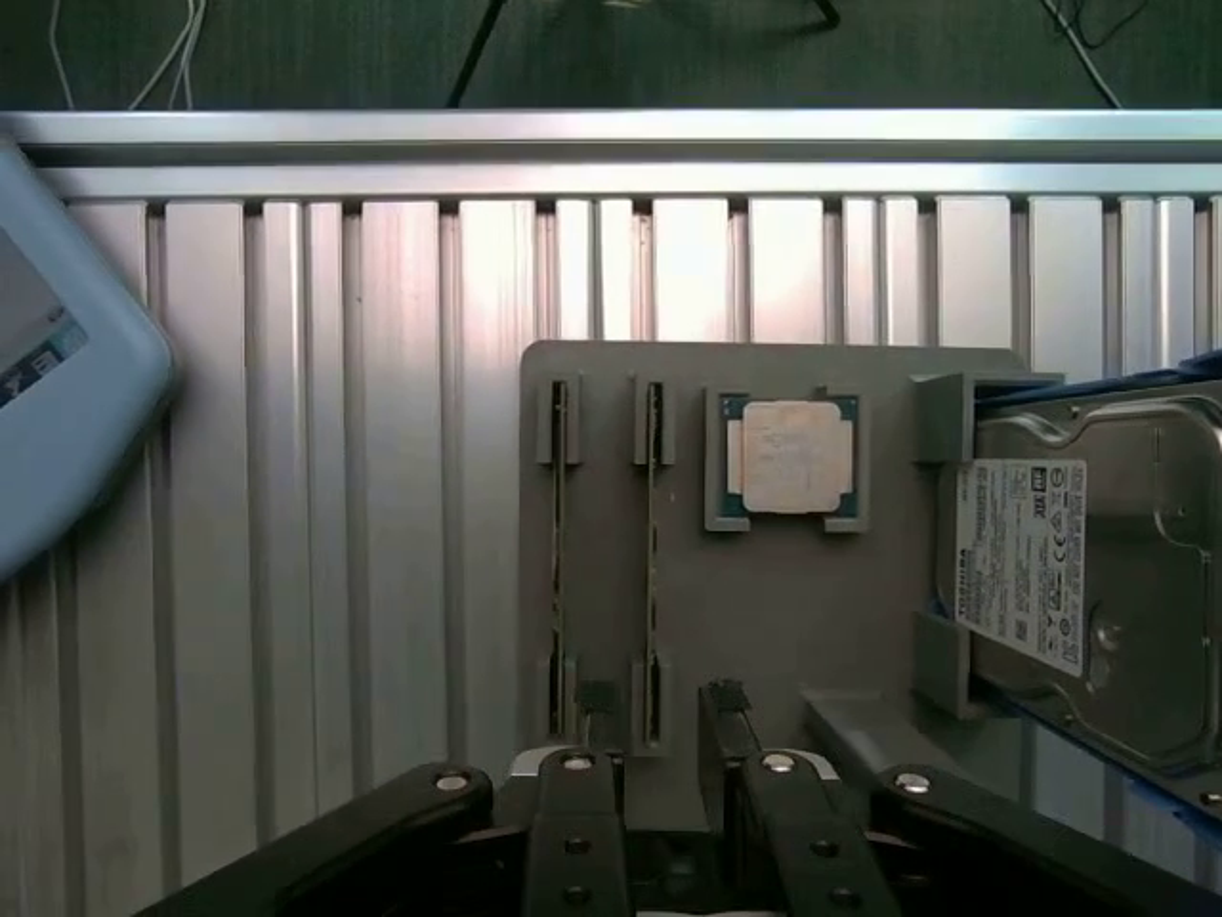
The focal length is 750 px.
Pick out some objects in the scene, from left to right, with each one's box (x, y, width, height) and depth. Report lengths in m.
1. light blue device: [0, 138, 174, 445], 0.271 m
2. gray plastic tray: [519, 342, 504, 487], 0.303 m
3. silver hard drive: [938, 382, 284, 392], 0.187 m

